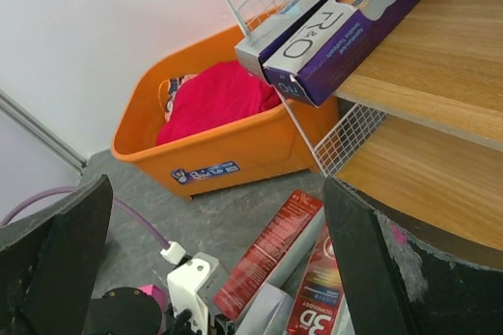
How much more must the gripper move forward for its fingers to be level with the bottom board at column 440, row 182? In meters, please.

0.176 m more.

